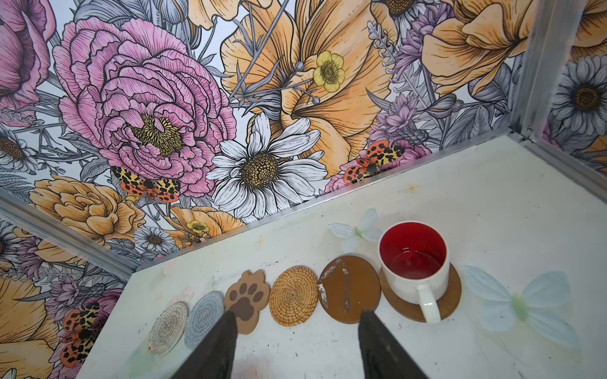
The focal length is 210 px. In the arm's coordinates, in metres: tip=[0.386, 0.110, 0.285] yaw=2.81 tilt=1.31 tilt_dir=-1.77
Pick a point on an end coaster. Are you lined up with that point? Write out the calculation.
End coaster: pixel (400, 307)
Where the gripper would land if it went straight down: below the picture
Offset right in the picture ≈ 0.044 m
Offset up in the picture ≈ 0.092 m
Picture right, in the arm's axes = (cos(yaw), sin(yaw)) = (cos(2.81), sin(2.81)) = (-0.946, 0.326)
Picture up, in the arm's axes = (-sin(yaw), cos(yaw)) = (-0.326, -0.946)
Move = offset right × picture right + offset up × picture up = 0.044 × (-0.946, 0.326) + 0.092 × (-0.326, -0.946) = (-0.072, -0.073) m
Target = tip + move = (0.386, 0.110) + (-0.072, -0.073) = (0.314, 0.037) m
Length of the move = √((-0.072)² + (-0.073)²) = 0.103 m
Lined up (within 0.02 m)? 0.103 ≥ 0.02, so no
